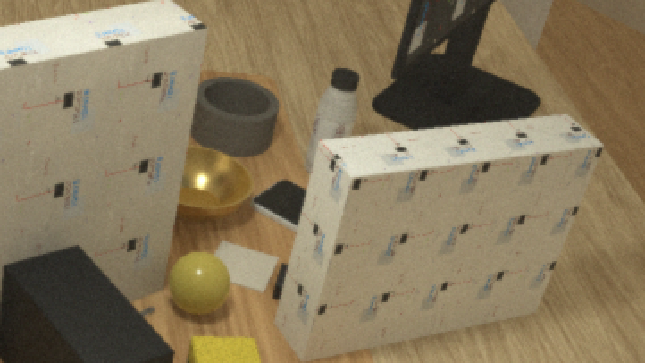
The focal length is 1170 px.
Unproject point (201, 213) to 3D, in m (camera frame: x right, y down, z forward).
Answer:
(-0.120, 0.032, 1.146)

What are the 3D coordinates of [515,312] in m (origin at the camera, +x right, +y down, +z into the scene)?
(0.191, 0.130, 1.159)

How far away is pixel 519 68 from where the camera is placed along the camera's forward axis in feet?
5.456

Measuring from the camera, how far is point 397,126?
1.446m

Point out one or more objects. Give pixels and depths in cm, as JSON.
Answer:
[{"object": "bowl", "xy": [211, 185], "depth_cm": 123.0}, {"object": "box", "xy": [83, 354], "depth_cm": 84.8}]

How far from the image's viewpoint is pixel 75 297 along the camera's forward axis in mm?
899

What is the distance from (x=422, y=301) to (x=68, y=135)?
369mm

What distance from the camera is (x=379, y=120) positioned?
1448mm

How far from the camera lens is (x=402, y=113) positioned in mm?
1455

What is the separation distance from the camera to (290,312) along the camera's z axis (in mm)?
1047

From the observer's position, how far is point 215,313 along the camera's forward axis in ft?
3.510

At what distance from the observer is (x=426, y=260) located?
40.99 inches
